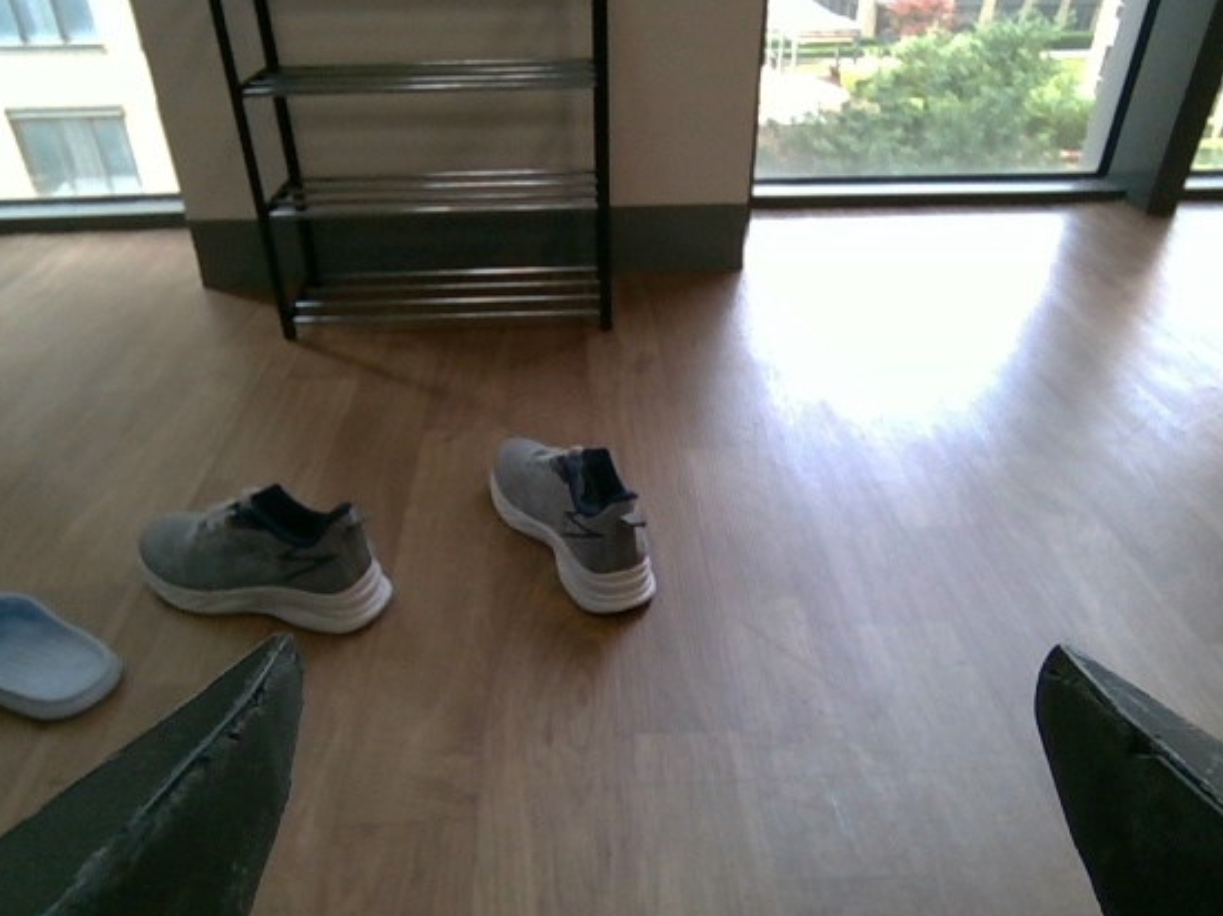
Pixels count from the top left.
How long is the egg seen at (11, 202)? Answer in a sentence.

This image doesn't seem to have an egg in it.

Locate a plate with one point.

I don't see the plate anywhere in the frame.

What's the overall length of the sneaker seen at (572, 516)? Tell me briefly.

Approximately 199 millimetres.

